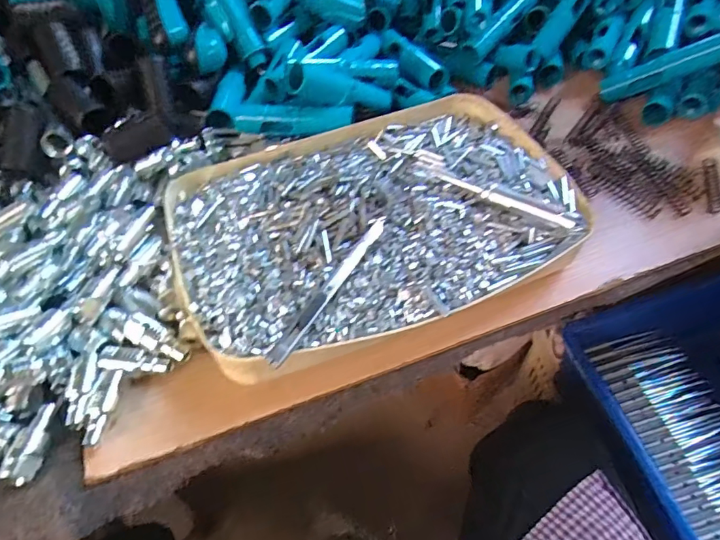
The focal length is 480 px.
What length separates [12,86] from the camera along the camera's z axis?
1.673 ft

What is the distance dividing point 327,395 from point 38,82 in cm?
45.4

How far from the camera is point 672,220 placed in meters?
0.46

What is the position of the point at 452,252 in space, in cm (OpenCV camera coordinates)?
(7.4, -1.4, 38.5)

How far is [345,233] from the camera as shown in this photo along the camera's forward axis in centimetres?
37.4

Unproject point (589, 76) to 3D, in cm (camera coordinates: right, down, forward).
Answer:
(28.0, -23.6, 58.5)

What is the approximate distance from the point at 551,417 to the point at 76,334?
49.0cm

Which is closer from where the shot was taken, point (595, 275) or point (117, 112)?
point (595, 275)

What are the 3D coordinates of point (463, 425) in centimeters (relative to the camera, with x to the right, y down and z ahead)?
(19.7, 29.7, 91.3)

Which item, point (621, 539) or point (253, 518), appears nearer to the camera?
point (621, 539)

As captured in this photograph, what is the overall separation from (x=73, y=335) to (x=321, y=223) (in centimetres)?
21.6

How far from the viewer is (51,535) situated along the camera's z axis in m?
0.32

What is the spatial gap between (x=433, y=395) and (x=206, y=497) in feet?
1.50

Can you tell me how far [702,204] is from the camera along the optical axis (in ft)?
1.51

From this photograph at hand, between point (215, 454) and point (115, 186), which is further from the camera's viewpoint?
point (115, 186)

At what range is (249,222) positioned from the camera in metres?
0.39

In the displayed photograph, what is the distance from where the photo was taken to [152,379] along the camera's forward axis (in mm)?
368

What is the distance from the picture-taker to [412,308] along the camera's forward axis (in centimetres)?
34.8

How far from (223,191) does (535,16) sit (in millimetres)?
476

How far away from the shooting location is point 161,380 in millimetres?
366

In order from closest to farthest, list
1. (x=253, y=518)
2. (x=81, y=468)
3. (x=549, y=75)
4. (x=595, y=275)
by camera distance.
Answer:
(x=81, y=468) < (x=595, y=275) < (x=549, y=75) < (x=253, y=518)

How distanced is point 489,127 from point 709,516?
0.47 meters

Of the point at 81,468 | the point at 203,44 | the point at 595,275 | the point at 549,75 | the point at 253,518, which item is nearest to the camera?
the point at 81,468
